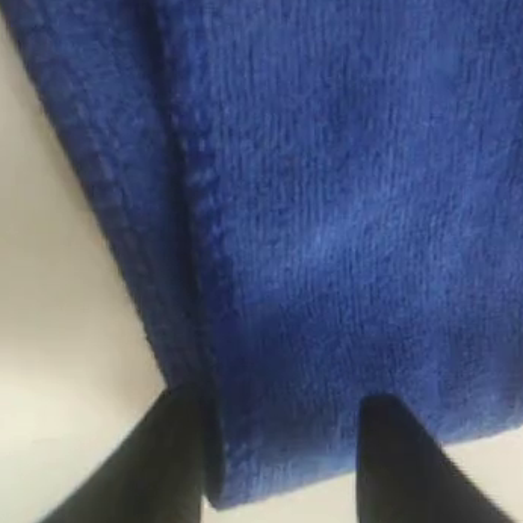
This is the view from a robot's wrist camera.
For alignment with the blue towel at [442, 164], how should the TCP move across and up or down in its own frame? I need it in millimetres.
You'd move 28mm to the right and 42mm up.

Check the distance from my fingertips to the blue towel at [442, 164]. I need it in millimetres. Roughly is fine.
Close to 55mm.

